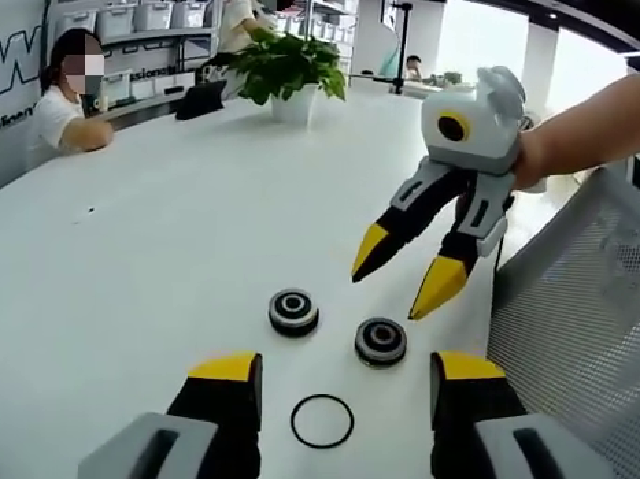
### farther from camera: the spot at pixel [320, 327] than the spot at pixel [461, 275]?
yes

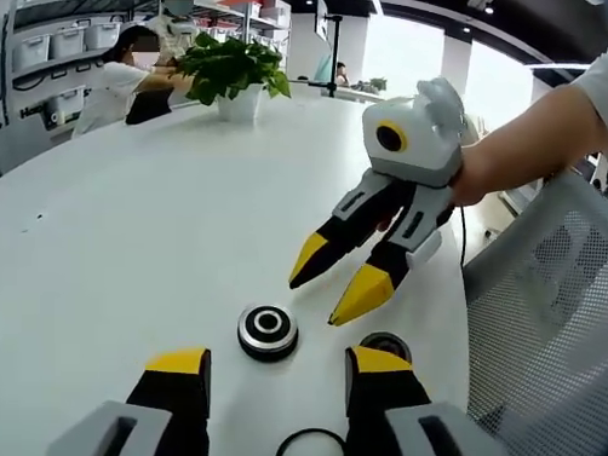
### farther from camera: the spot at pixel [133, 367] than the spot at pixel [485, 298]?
no

